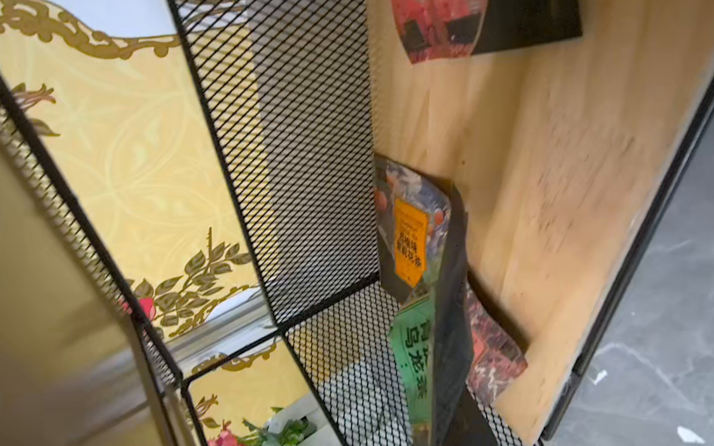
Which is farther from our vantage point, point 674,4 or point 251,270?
point 251,270

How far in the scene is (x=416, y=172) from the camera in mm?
224

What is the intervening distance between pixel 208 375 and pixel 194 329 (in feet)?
0.241

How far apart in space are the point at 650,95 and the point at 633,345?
9.9 cm

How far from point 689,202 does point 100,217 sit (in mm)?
552

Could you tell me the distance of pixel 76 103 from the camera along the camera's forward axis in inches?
16.80

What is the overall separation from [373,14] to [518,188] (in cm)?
10.9

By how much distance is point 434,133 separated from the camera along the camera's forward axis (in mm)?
200

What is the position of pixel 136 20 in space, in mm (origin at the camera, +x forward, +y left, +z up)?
(402, 184, 162)

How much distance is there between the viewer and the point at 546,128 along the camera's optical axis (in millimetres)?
143

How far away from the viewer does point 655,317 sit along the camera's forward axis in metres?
0.146

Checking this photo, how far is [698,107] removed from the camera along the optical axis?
0.358 ft

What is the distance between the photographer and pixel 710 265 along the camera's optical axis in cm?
12.1

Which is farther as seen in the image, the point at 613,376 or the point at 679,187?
the point at 613,376

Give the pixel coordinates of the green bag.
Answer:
(413, 359)

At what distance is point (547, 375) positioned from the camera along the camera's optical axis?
0.192 meters

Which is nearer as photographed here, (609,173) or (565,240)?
(609,173)

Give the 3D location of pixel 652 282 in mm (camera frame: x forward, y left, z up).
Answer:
(142, -108, -20)
